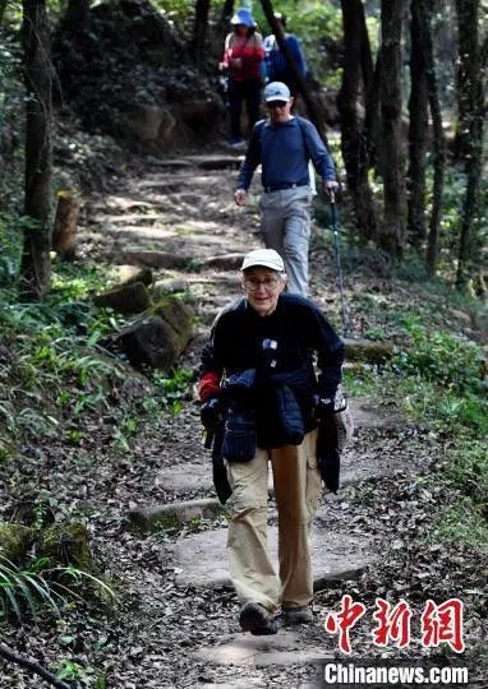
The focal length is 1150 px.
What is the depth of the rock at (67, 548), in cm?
609.4
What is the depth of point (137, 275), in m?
12.539
